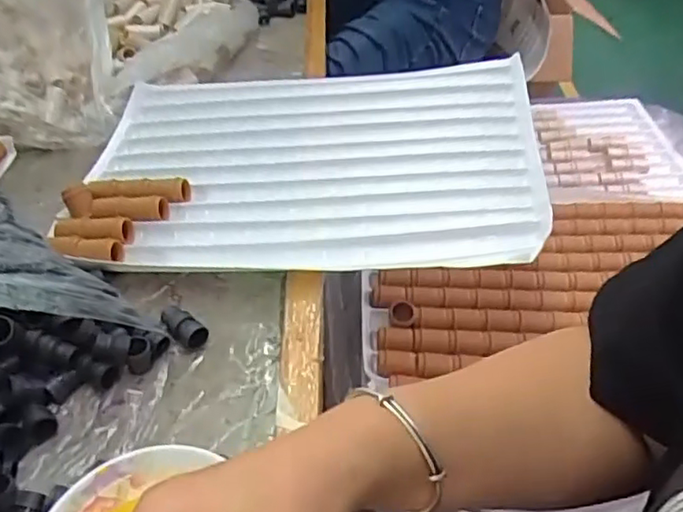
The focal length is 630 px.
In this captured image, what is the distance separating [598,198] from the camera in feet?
2.690

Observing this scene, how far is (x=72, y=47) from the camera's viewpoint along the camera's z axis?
2.487 feet

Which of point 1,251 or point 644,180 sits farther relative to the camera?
point 644,180

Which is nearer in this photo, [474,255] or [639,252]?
[474,255]

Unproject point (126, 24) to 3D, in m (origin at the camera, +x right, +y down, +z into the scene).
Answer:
(-0.293, -0.314, 0.844)

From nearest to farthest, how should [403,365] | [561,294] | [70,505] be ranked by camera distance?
[70,505] < [403,365] < [561,294]

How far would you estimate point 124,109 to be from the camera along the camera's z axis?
2.374 feet

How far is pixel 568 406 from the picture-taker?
0.328m

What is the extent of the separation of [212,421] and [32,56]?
0.506 metres

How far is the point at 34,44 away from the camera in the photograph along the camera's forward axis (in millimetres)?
710

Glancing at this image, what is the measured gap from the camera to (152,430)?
0.432 m

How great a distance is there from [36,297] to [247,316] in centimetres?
15.8

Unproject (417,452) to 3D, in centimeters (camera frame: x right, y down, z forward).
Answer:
(3.3, 8.6, 27.6)

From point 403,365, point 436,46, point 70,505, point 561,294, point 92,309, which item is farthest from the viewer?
point 436,46

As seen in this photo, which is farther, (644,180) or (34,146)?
(644,180)

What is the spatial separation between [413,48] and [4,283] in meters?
0.884

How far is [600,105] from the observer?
109.2 cm

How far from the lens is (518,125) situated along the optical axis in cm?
61.7

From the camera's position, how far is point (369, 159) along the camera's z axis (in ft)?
2.007

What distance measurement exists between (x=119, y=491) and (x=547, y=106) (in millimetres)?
941

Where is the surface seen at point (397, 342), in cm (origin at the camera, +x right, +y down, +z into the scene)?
(5.5, 8.5, 62.4)

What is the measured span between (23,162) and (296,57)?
1.311 feet

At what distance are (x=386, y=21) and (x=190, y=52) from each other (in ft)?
1.494
